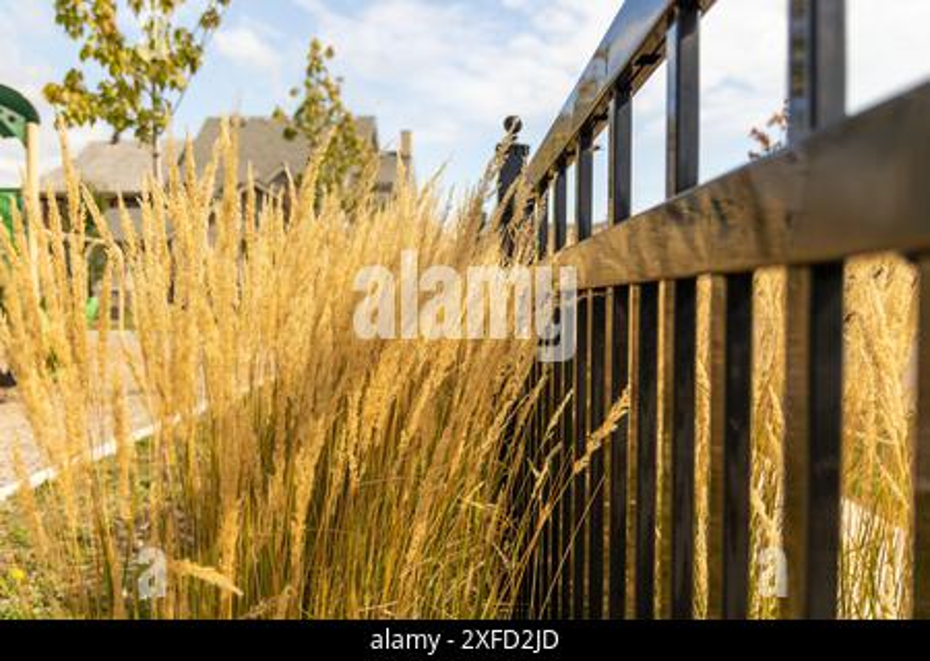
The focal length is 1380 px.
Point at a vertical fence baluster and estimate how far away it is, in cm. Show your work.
Location: (621, 350)
Endpoints: (616, 618), (625, 81)
Size in pixels = √((625 − 616)² + (618 − 81)²) = 537 px
Actual size ≈ 127.8 cm
Depth = focal length × actual size ÷ size in pixels = 1380 × 127.8 ÷ 537 = 328.4 cm
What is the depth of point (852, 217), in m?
2.100
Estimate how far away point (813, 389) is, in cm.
219.9
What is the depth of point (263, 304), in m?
3.509
